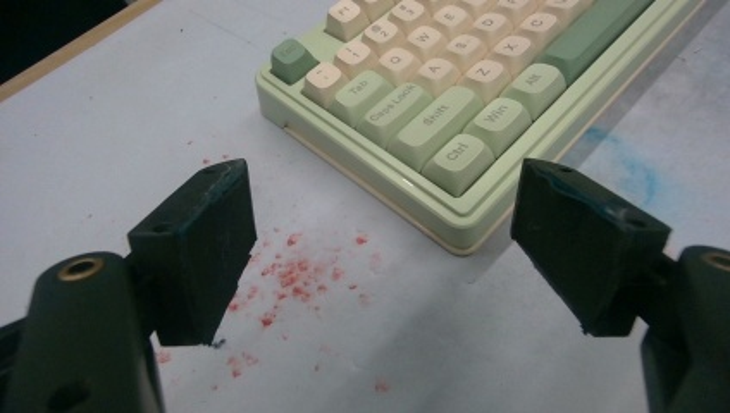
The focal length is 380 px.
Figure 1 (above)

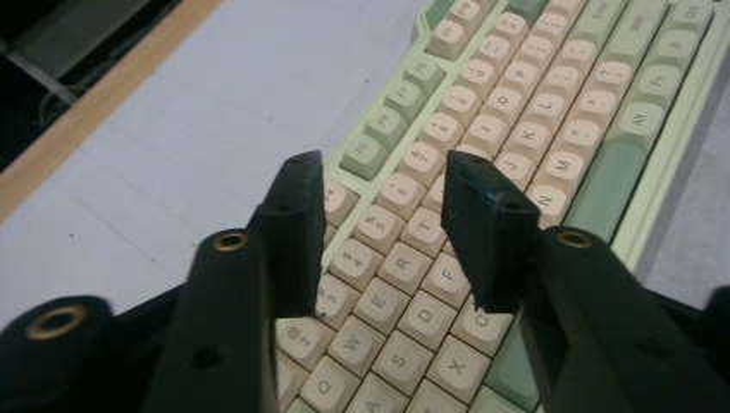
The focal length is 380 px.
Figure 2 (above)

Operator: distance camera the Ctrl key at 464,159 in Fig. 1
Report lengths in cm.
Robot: 13.5 cm
